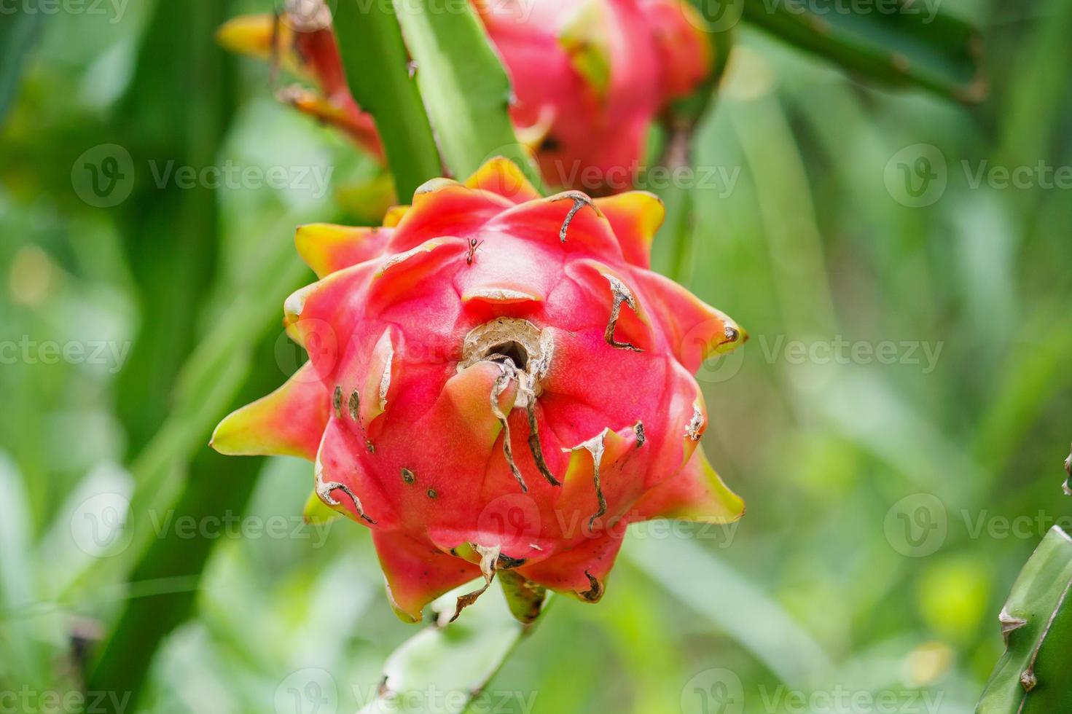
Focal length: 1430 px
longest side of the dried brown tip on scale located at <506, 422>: 2.9cm.
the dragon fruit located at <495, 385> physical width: 9.7cm.
